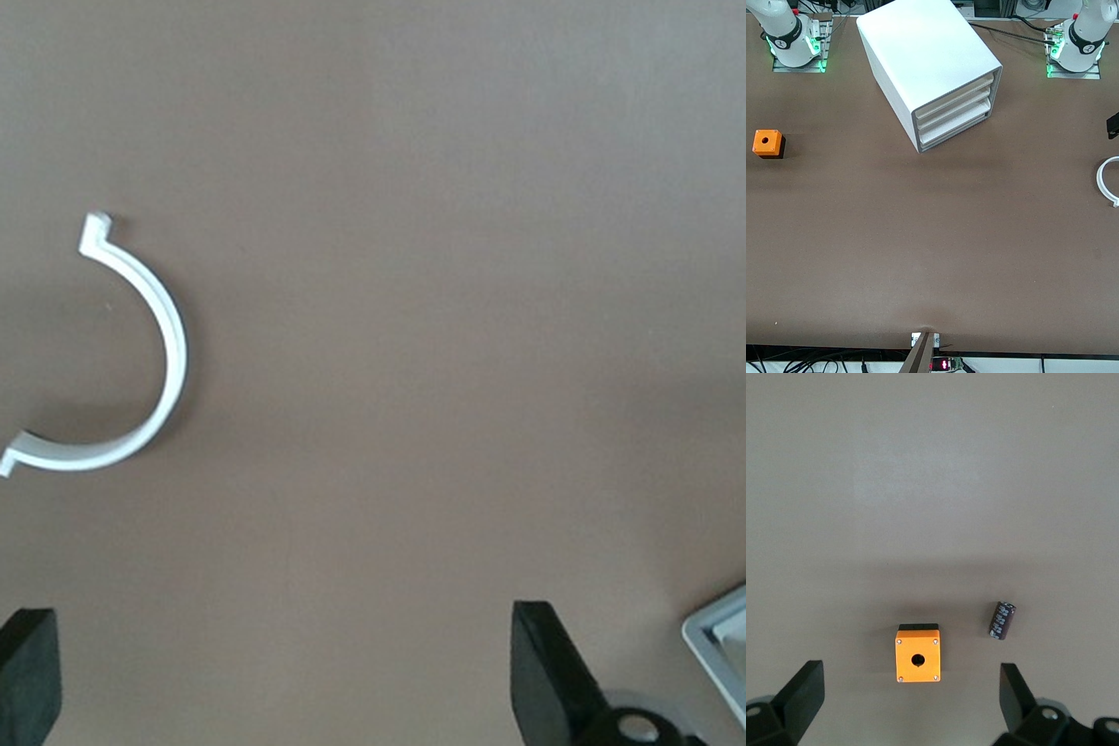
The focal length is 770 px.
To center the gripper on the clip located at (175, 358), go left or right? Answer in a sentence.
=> The clip located at (175, 358) is positioned to the gripper's left.
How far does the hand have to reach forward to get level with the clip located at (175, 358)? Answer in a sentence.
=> The clip located at (175, 358) lies ahead of the gripper tips, along the gripper axis, by 14 inches.
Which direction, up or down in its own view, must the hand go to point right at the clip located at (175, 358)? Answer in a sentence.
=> In my own camera frame, to point at the clip located at (175, 358) I have to go up.
